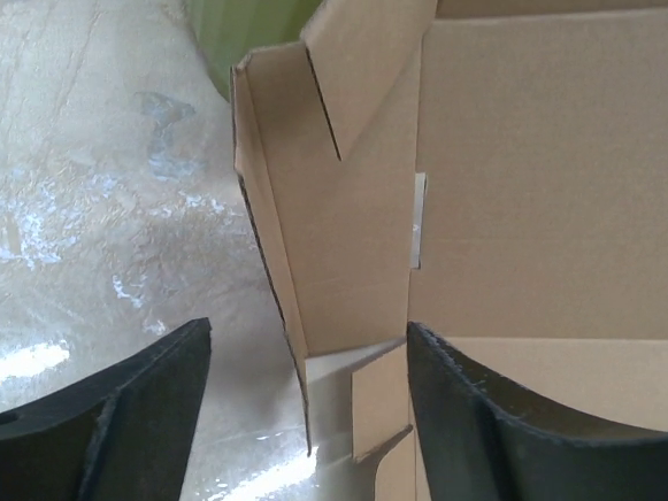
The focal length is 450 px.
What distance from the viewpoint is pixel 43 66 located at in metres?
0.248

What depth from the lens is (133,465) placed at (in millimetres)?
88

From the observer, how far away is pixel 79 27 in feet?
0.858

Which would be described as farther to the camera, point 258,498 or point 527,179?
point 258,498

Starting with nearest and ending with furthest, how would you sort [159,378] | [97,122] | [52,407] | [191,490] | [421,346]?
[52,407] < [159,378] < [421,346] < [191,490] < [97,122]

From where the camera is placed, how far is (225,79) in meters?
0.263

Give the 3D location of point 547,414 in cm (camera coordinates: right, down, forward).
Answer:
(3.6, 2.8, 7.5)

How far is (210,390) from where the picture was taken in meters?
0.244

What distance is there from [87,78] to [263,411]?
217 millimetres

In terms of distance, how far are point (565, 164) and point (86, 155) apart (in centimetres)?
24.1

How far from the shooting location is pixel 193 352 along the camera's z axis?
12.6cm

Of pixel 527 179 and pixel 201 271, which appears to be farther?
pixel 201 271

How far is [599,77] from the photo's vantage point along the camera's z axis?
0.164 meters

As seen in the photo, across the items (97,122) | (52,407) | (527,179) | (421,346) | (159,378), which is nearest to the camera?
(52,407)

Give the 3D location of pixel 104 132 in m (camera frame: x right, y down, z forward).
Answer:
(-0.131, -0.067, 0.253)

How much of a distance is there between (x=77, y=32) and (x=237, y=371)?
218mm

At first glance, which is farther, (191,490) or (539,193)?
(191,490)

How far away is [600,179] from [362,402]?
15.4 centimetres

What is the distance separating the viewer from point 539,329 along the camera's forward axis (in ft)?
0.805

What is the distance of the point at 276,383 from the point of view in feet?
0.850

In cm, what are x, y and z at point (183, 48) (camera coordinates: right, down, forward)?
(-9.6, -12.9, 28.5)

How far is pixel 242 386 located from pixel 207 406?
2.1 cm

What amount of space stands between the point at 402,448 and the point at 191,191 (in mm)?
198
